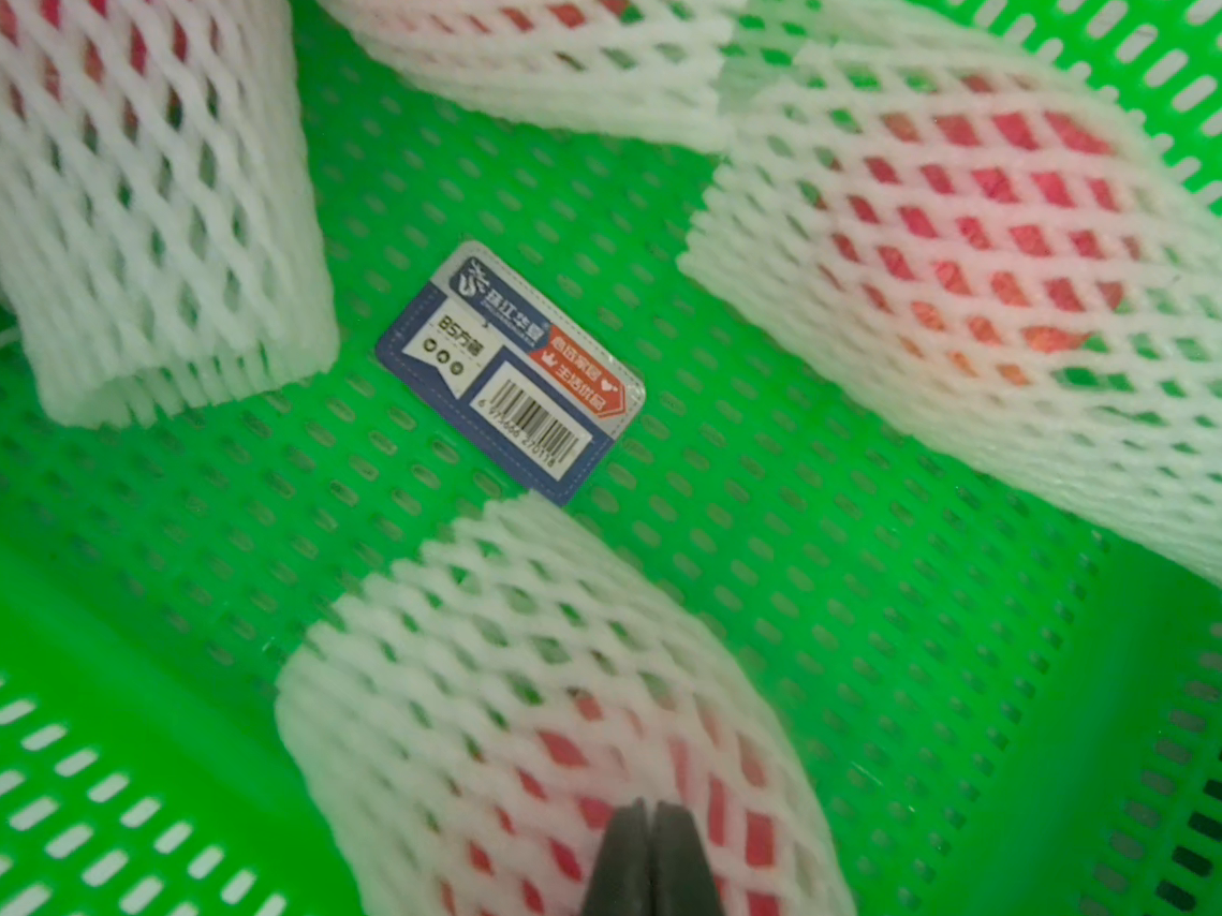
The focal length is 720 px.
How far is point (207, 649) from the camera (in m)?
0.150
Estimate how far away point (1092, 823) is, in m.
0.157
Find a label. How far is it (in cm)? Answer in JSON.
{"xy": [511, 372], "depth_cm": 16.3}
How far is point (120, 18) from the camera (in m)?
0.110
